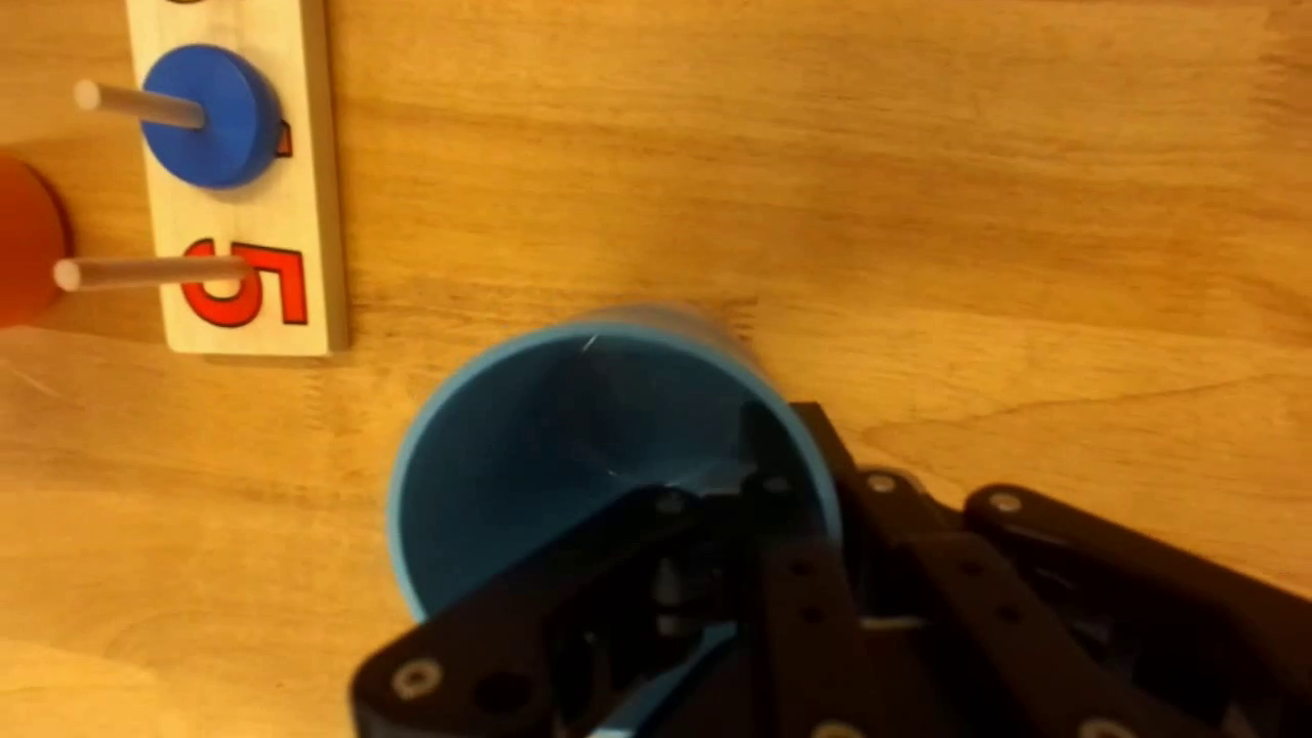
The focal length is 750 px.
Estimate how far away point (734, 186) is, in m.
0.203
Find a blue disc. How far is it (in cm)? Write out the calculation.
Location: (216, 157)
Opposite edges: (211, 45), (211, 188)
Size in the image = 188 - 45 = 143 px
Physical size: about 3.7 cm
Depth = focal length * physical size / size in the image = 750 * 3.7 / 143 = 19.4 cm
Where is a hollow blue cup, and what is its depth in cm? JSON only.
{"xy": [589, 413], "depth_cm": 20.7}
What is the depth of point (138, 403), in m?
0.249
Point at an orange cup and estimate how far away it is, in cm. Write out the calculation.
Location: (34, 237)
Opposite edges: (33, 172), (33, 317)
Size in the image = 317 - 172 = 145 px
Physical size: about 4.5 cm
Depth = focal length * physical size / size in the image = 750 * 4.5 / 145 = 23.3 cm
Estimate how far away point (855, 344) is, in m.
0.204
